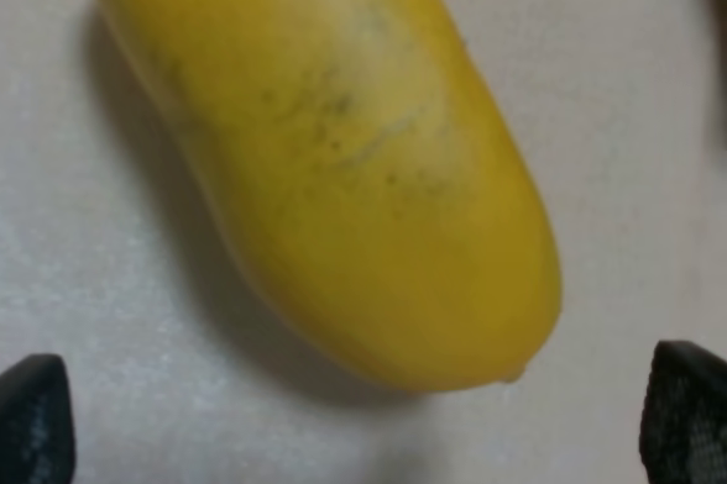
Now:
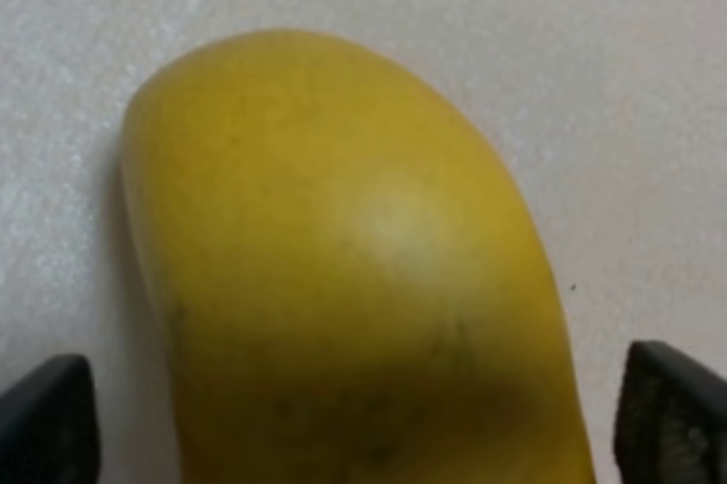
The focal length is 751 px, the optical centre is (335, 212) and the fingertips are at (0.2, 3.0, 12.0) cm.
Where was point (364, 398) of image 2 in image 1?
[320, 70]
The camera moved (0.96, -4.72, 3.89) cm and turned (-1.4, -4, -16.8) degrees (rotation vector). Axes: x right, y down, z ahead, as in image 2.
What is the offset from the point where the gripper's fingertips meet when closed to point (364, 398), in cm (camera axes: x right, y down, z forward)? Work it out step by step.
Same point in image 1: (320, 70)
Lens distortion: small
Without the rotation = (320, 70) rotated by (1.4, 4, 16.8) degrees = (417, 60)
Shift in y = 60 - 398 = -338 px
Pixels from centre = 60 - 212 = -152 px
Depth = (focal length * move down - pixels from centre * move ahead) / shift = (751 * (-4.72) - (-152) * 3.89) / (-338) = (-3544.72 - (-591.28)) / (-338) = -2953.44 / (-338) = 8.7 cm
Right of the camera = (x - centre x) * depth / focal length = (364 - 335) * 8.7 / 751 = 0.3 cm
Down from the camera = (y - centre y) * depth / focal length = (398 - 212) * 8.7 / 751 = 2.2 cm
Offset = (right, down, depth) - fingertips = (0.3, 2.2, 8.7) - (0.2, 3.0, 12.0) = (0.1, -0.8, -3.3) cm
Is that point where the fingertips would close? no
